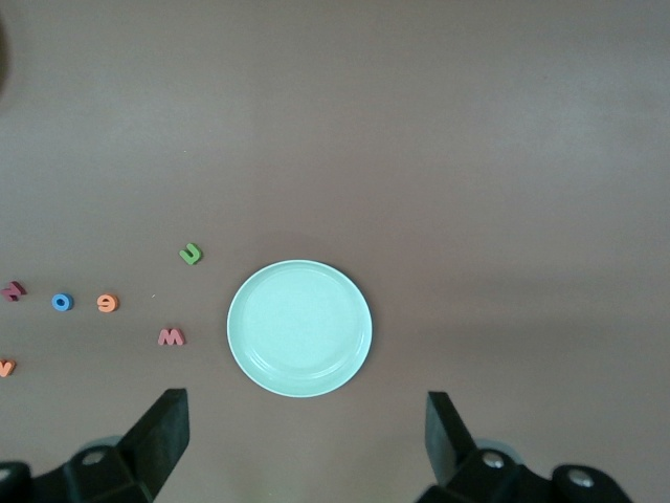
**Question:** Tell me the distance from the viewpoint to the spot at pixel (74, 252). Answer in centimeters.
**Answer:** It's about 56.6 cm away.

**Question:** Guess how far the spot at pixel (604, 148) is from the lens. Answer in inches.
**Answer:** 20.9 in.

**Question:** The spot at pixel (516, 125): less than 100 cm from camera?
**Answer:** yes

